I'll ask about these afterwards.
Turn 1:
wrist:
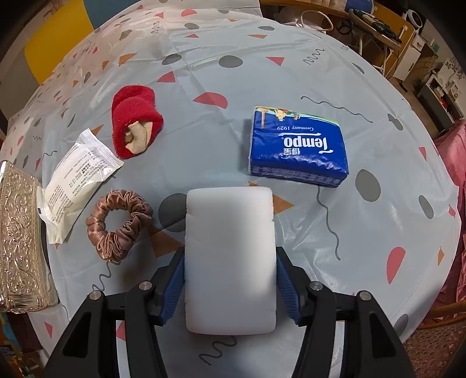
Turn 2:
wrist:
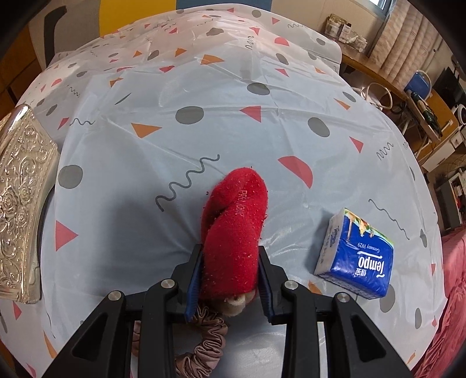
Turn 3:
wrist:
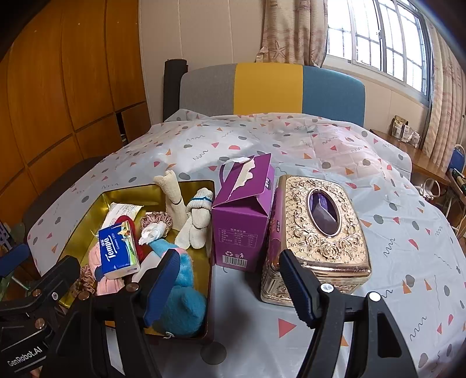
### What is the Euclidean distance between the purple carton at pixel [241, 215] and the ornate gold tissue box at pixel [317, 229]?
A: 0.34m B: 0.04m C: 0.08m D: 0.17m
C

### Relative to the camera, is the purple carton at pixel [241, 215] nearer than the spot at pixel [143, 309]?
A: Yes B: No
B

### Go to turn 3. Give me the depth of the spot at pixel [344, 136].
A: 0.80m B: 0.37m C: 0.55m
C

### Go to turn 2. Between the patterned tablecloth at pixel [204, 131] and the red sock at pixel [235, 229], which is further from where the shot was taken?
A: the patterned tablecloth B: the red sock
A

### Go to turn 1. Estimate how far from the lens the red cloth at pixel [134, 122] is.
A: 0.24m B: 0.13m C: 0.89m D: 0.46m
B

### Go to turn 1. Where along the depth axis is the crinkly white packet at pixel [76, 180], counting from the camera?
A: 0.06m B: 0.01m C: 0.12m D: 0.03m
C

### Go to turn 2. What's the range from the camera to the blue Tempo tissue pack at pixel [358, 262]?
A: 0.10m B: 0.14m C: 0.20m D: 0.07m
A

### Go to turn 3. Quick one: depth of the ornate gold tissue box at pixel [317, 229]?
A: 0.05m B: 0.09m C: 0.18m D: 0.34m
C

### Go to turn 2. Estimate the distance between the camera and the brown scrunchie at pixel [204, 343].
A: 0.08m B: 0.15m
A

